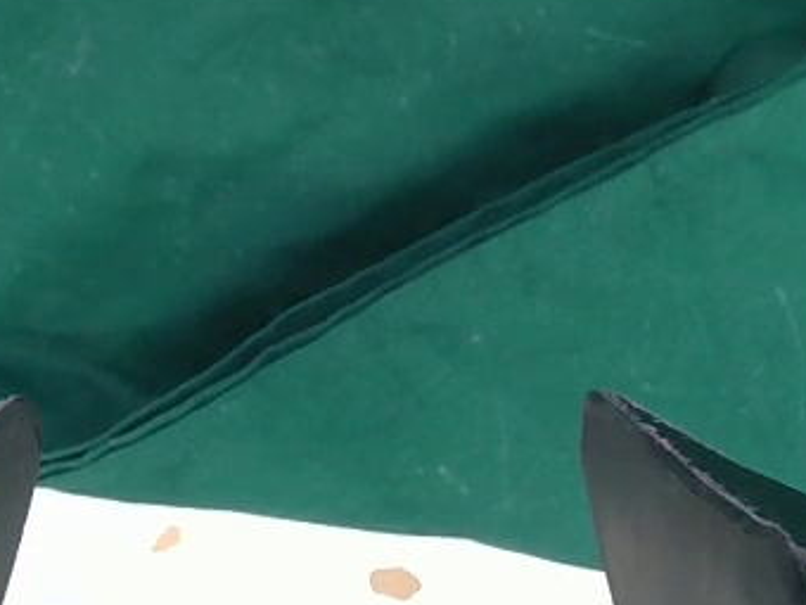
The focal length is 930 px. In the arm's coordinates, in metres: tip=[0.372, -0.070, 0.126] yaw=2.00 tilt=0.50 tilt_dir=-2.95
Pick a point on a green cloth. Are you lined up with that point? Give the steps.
Green cloth: pixel (295, 81)
Spot straight below the gripper: (272, 206)
Error right in the image ≈ 0.006 m
Error up in the image ≈ 0.033 m
Image right, in the arm's axes = (cos(yaw), sin(yaw)) = (cos(2.00), sin(2.00)) = (-0.416, 0.909)
Image up, in the arm's axes = (-sin(yaw), cos(yaw)) = (-0.909, -0.416)
Move = error right × image right + error up × image up = 0.006 × (-0.416, 0.909) + 0.033 × (-0.909, -0.416) = (-0.032, -0.008) m
Goal = tip + move = (0.372, -0.070) + (-0.032, -0.008) = (0.340, -0.078) m
Length of the move = √((-0.032)² + (-0.008)²) = 0.033 m
Lined up (within 0.02 m)? 0.033 ≥ 0.02, so no
